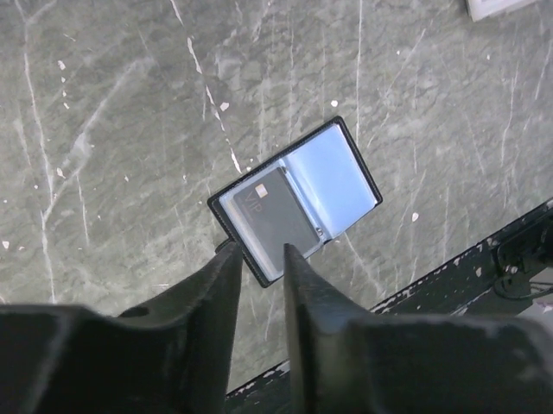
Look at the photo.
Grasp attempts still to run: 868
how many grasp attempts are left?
868 grasp attempts
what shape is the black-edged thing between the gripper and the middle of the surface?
It's a rectangle.
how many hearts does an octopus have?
An octopus has three hearts.
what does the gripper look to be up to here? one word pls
Grasping
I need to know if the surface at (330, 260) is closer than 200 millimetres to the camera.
no
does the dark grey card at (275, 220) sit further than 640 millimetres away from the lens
no
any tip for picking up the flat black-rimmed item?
grip the rim gently, keep it level
